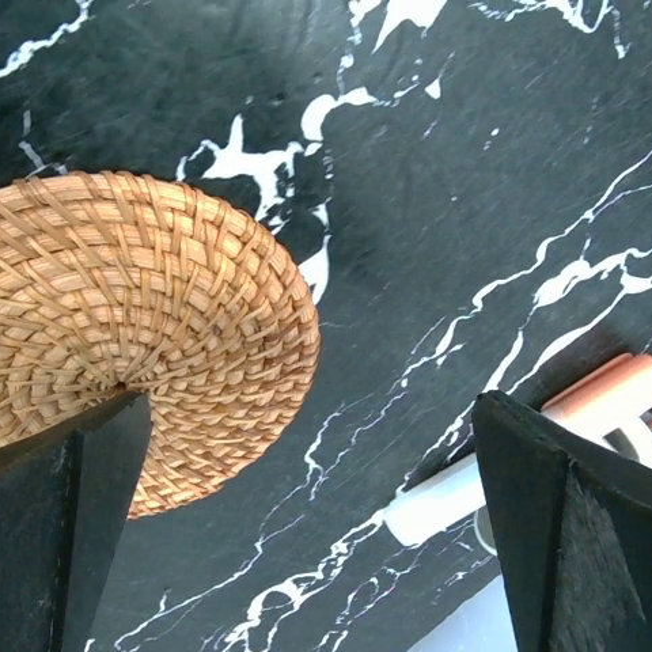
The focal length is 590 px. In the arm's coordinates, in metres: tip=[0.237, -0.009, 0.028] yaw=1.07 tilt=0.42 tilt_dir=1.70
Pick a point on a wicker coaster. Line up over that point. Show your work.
Wicker coaster: pixel (93, 284)
Going straight down, the gripper lands at: (292, 374)
Gap right in the image ≈ -0.043 m
Gap up in the image ≈ 0.035 m
Image right, in the arm's axes = (cos(yaw), sin(yaw)) = (cos(1.07), sin(1.07)) = (0.480, 0.877)
Image up, in the arm's axes = (-sin(yaw), cos(yaw)) = (-0.877, 0.480)
Move = gap right × image right + gap up × image up = -0.043 × (0.480, 0.877) + 0.035 × (-0.877, 0.480) = (-0.051, -0.021) m
Goal = tip + move = (0.237, -0.009) + (-0.051, -0.021) = (0.186, -0.030) m
Distance to move = √((-0.051)² + (-0.021)²) = 0.055 m
Already lined up (within 0.02 m)? 0.055 ≥ 0.02, so no
